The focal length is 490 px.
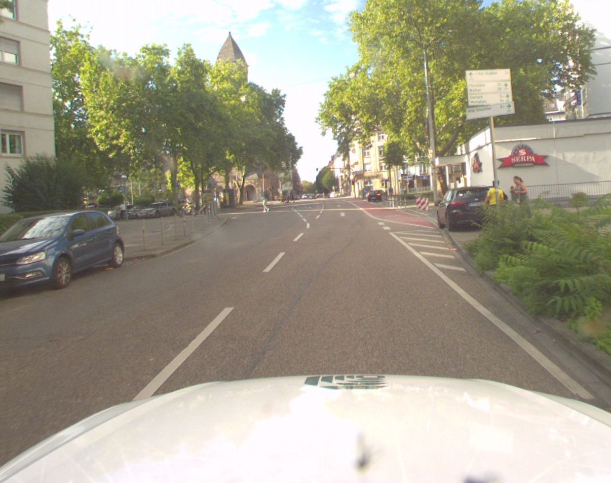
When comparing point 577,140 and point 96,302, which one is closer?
point 96,302

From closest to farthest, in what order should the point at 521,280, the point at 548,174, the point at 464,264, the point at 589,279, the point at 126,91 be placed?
the point at 589,279 → the point at 521,280 → the point at 464,264 → the point at 548,174 → the point at 126,91

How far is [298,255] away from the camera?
1192cm

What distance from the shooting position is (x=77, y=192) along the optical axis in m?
26.7

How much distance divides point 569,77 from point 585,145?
1503cm

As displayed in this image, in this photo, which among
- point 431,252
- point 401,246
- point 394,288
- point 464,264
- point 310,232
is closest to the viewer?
point 394,288

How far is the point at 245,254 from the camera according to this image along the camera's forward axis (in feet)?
41.6

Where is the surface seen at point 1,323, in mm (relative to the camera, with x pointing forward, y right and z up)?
(7121, -4091, -1054)

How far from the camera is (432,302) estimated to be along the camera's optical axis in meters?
6.52

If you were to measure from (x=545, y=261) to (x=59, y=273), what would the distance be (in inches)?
330

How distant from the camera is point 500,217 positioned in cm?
847

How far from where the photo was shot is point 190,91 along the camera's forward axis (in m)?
49.4

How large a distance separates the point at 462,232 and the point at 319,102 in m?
31.0

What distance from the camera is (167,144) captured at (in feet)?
177

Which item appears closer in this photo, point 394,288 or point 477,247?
point 394,288

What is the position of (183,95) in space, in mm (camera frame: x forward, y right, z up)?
(50068, -12408, 14901)

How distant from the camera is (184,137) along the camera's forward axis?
160 ft

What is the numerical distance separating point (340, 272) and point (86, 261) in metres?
5.45

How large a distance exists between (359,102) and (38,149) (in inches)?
884

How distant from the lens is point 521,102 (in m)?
32.8

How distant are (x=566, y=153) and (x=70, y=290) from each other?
81.8ft

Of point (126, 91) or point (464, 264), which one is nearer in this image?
point (464, 264)

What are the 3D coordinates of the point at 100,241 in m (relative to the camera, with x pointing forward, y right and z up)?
(11.37, -4.53, 0.05)
